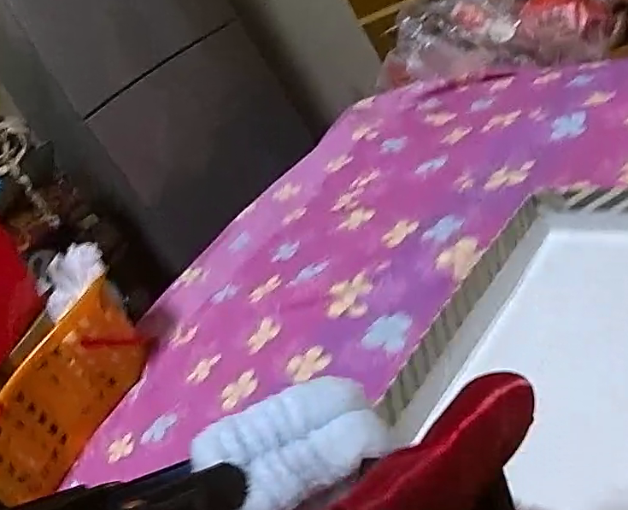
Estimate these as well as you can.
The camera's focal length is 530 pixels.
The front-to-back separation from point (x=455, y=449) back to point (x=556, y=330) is 18.5 centimeters.
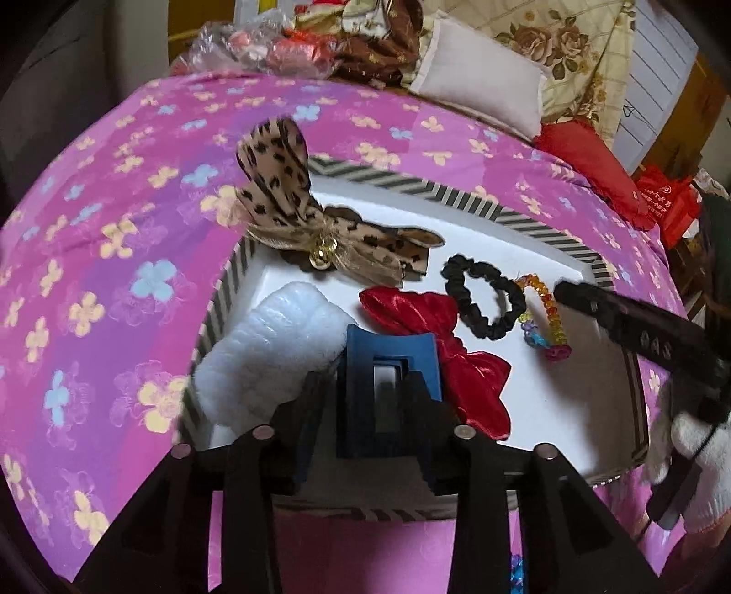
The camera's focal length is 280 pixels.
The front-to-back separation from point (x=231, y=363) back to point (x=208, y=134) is 16.4 centimeters.
